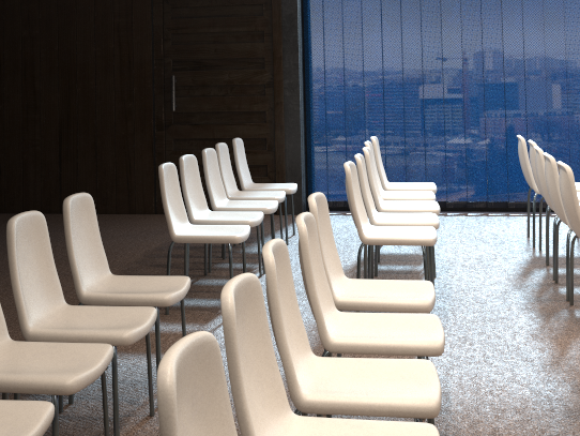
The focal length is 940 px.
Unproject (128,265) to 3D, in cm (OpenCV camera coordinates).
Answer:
(-126, 36, 749)

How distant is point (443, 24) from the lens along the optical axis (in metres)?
9.64

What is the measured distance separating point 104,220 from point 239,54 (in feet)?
7.28

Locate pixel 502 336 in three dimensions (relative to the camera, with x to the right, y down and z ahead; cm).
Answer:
(115, 62, 541)

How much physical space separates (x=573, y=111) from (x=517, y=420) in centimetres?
606

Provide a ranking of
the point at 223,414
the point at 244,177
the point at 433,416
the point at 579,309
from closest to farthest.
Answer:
the point at 223,414, the point at 433,416, the point at 579,309, the point at 244,177

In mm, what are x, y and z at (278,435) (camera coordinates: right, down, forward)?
(-34, 575, 2719)

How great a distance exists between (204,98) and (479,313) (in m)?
4.86

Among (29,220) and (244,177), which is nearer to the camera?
(29,220)

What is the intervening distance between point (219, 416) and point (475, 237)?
6.57 meters

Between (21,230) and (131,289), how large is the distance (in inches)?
31.1

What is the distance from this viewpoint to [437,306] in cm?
608

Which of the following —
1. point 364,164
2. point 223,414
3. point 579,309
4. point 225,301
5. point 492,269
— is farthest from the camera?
point 492,269

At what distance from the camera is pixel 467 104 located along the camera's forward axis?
974cm

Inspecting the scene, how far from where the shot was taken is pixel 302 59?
9.98 meters

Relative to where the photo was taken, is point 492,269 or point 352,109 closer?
point 492,269

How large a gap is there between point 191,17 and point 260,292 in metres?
7.52

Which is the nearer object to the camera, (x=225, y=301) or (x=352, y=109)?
(x=225, y=301)

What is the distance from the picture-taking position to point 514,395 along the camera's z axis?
4.48m

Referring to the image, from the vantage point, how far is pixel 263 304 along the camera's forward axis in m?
2.79

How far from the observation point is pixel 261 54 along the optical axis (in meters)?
9.78

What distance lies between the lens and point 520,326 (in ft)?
18.4

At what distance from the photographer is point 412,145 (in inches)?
390
